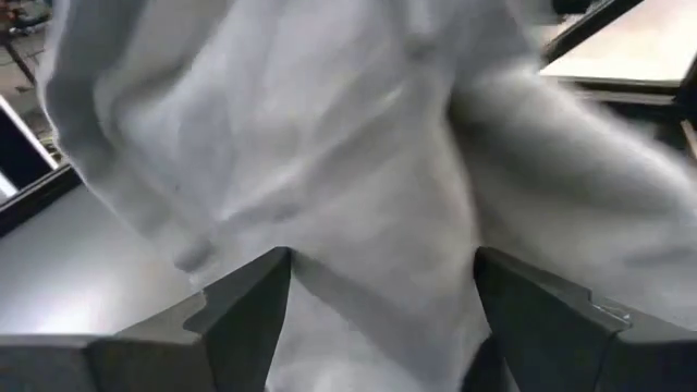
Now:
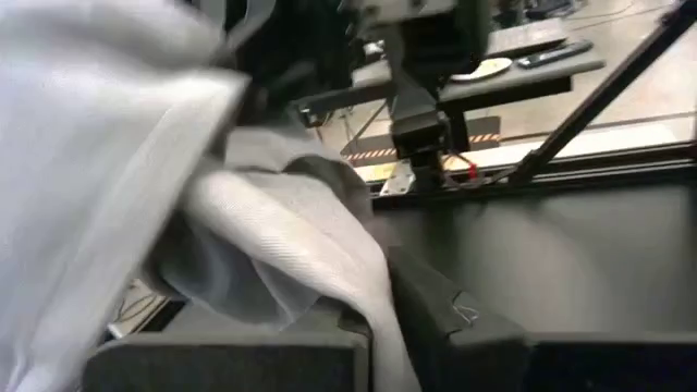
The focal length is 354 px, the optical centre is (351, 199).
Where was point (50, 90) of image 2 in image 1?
out of view
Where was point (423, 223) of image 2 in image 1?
hidden
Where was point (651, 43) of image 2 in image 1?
out of view
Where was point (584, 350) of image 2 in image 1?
on the gripper
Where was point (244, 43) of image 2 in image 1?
out of view
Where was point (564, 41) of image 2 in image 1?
out of view
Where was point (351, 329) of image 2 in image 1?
on the gripper
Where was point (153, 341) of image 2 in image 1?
on the gripper
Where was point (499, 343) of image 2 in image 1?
on the gripper
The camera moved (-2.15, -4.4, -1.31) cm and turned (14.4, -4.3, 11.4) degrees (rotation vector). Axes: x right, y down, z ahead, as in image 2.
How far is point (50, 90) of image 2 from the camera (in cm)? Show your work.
Match in image 1: out of view, so can't triangulate
Depth ≈ 9.3 cm
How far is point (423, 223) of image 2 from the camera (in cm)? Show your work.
Match in image 1: hidden, so can't triangulate
Depth ≈ 53.9 cm
